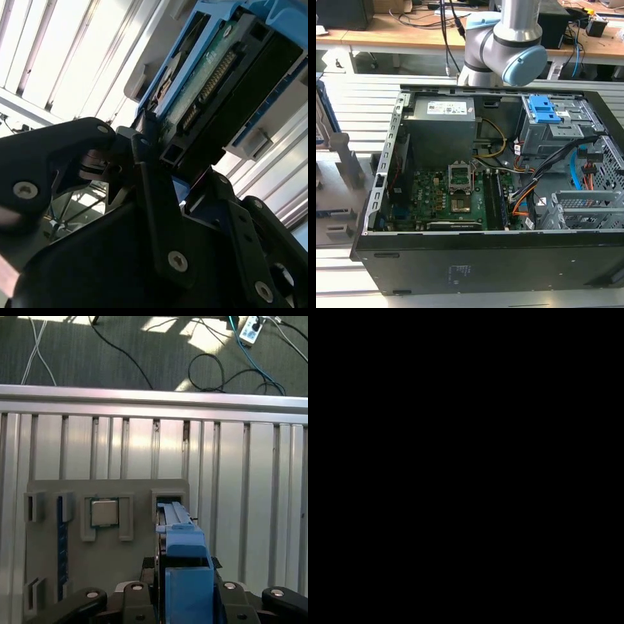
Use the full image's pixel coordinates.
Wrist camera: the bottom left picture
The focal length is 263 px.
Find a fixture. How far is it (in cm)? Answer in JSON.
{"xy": [45, 538], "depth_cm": 33.0}
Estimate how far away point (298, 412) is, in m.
0.349
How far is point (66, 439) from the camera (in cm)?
34.9
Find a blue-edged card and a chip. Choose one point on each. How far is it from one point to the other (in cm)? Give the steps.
Blue-edged card: at (62, 538), depth ≈ 31.6 cm
Chip: at (105, 512), depth ≈ 32.4 cm
Offset in the image plane ≈ 5.9 cm
Depth offset = 32.4 - 31.6 = 0.8 cm
Distance = sqrt(offset in the image plane^2 + depth offset^2) = sqrt(5.9^2 + 0.8^2) = 6.0 cm
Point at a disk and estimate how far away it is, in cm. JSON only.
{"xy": [183, 565], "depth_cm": 12.3}
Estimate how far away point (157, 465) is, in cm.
34.5
